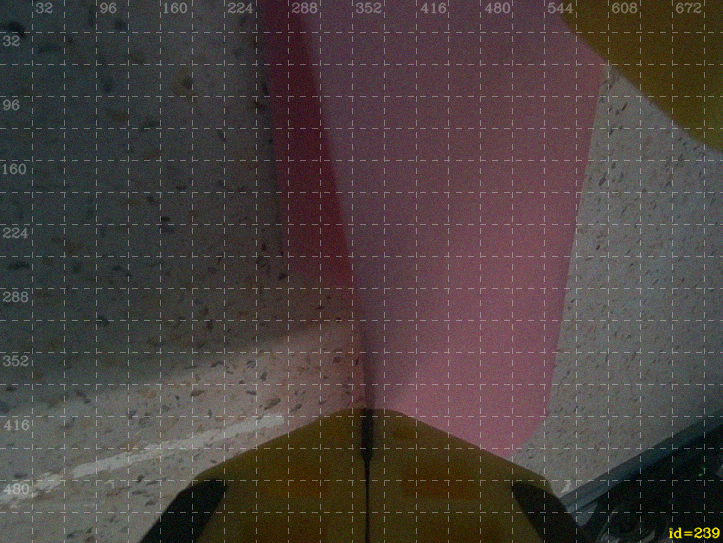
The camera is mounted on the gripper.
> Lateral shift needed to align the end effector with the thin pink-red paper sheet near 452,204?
0.021 m to the right
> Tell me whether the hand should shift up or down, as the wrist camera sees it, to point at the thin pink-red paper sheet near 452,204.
up
